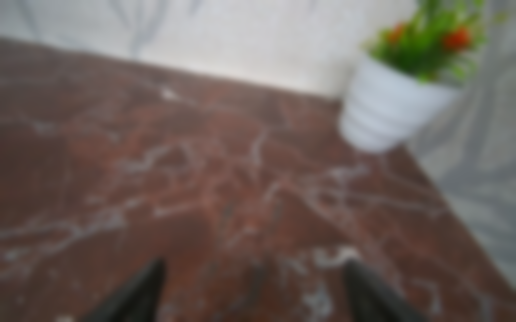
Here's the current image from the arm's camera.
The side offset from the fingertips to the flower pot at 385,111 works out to 0.18 m to the right.
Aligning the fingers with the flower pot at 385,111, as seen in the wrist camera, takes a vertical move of 0.03 m up.
